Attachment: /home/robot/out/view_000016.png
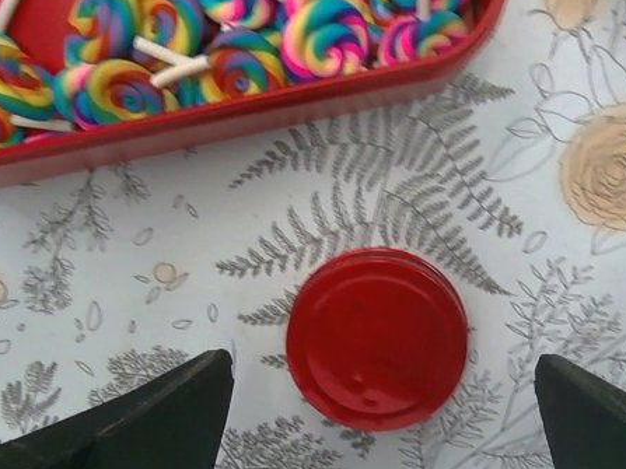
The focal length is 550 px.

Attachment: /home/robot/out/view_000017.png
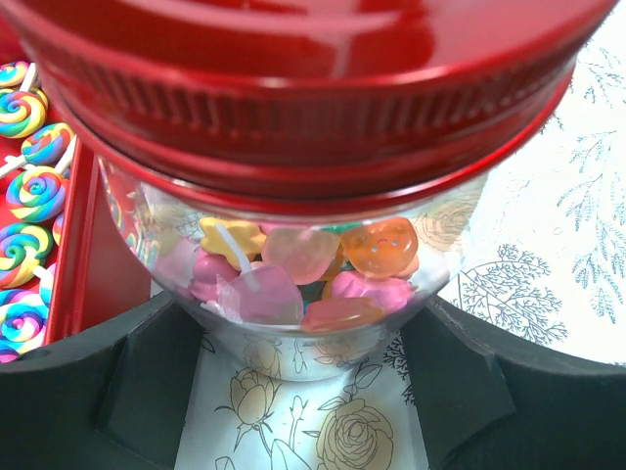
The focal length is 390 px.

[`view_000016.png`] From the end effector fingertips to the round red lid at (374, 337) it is 1.4 inches.
